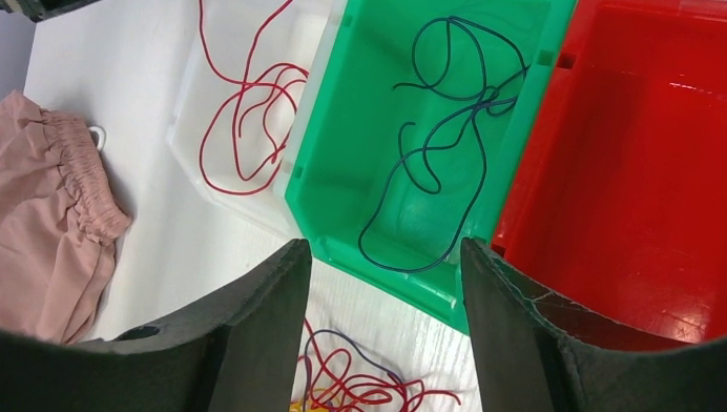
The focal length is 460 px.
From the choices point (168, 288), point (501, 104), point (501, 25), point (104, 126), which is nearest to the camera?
point (501, 25)

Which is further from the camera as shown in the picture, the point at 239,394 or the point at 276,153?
the point at 276,153

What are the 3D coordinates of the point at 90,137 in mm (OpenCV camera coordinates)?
(-302, -77, 516)

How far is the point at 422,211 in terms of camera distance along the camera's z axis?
0.30 meters

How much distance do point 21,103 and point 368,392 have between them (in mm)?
455

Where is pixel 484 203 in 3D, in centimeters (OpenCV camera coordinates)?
(5.6, -0.1, 20.7)

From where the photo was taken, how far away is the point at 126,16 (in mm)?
498

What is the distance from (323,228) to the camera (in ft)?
0.95

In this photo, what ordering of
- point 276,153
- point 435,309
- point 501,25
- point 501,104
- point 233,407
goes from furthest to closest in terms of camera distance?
point 276,153 → point 501,104 → point 435,309 → point 501,25 → point 233,407

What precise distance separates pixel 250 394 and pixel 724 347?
0.08 m

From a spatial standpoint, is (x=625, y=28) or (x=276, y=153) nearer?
(x=625, y=28)

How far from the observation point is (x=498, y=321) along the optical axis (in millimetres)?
98

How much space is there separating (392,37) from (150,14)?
1.080 ft

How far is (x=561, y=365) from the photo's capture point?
0.06m

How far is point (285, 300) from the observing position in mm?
115

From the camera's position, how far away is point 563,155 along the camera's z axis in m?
0.23

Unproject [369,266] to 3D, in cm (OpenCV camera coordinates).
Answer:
(0.4, 3.6, 27.5)

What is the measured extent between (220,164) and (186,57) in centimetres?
14.7

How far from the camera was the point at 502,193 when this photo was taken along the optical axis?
203 millimetres

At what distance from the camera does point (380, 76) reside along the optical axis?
27.8 cm

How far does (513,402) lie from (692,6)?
6.88 inches

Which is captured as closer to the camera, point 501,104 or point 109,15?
point 501,104

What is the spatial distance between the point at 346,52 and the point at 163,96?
0.925 ft
